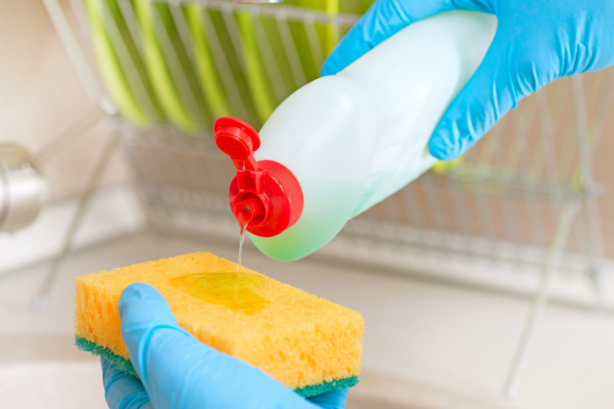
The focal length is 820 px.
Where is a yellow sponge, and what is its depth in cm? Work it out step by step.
Location: (232, 318)
Edges: (74, 281), (359, 347)
Size in the image = √((359 - 74)² + (347 - 281)²) = 293 px
Actual size ≈ 11.0 cm
Distance = focal length × actual size / size in the image = 820 × 11.0 / 293 = 30.8 cm
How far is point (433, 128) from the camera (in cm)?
37.0
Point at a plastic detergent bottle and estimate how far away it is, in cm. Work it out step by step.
Location: (349, 134)
Edges: (240, 222), (494, 16)
Size in the image = √((494 - 240)² + (222 - 16)²) = 327 px
Actual size ≈ 12.3 cm
Distance = focal length × actual size / size in the image = 820 × 12.3 / 327 = 30.8 cm
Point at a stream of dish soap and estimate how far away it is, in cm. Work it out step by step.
Location: (240, 249)
Edges: (237, 276), (242, 224)
Size in the image = √((242 - 237)² + (276 - 224)²) = 52 px
Actual size ≈ 2.1 cm
Distance = focal length × actual size / size in the image = 820 × 2.1 / 52 = 33.1 cm
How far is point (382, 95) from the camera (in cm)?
31.9
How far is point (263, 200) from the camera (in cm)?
28.1
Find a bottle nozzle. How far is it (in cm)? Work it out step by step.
Location: (257, 182)
Edges: (224, 117), (282, 231)
Size in the image = √((282 - 224)² + (231 - 117)²) = 128 px
Actual size ≈ 4.4 cm
Distance = focal length × actual size / size in the image = 820 × 4.4 / 128 = 28.2 cm
